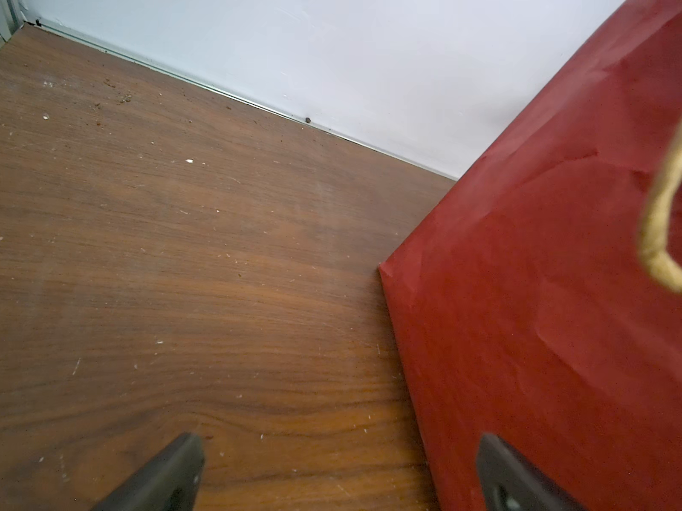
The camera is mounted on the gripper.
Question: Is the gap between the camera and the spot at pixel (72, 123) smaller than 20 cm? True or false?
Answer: False.

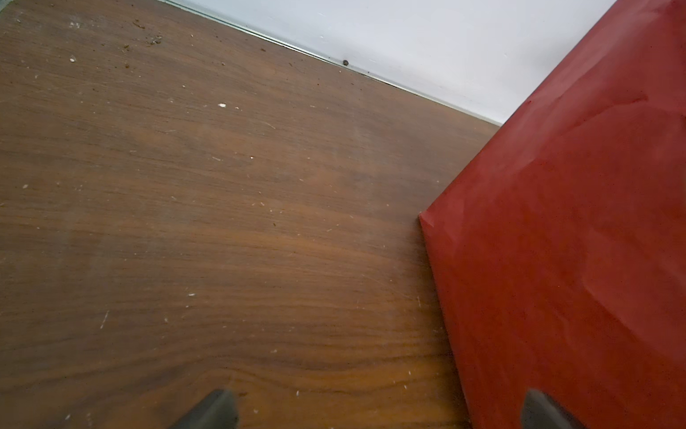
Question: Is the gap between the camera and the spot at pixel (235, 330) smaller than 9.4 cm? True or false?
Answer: False.

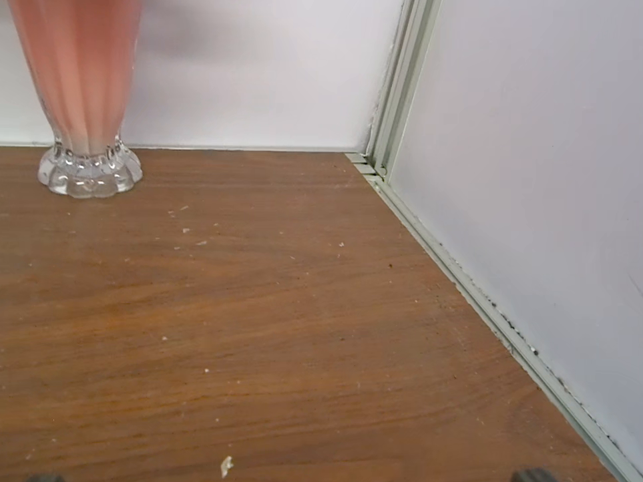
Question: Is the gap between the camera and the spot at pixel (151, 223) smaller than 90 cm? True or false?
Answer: True.

